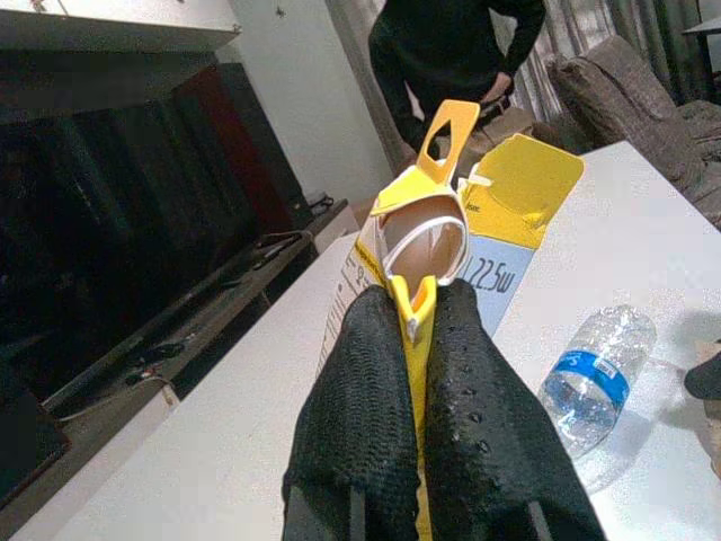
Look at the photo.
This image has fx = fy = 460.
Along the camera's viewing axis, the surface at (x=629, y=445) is 11.6 inches out.
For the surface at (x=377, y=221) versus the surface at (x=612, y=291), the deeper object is the surface at (x=612, y=291).
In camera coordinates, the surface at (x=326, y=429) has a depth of 2.4 inches.
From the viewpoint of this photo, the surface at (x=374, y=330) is 2.9 inches away.
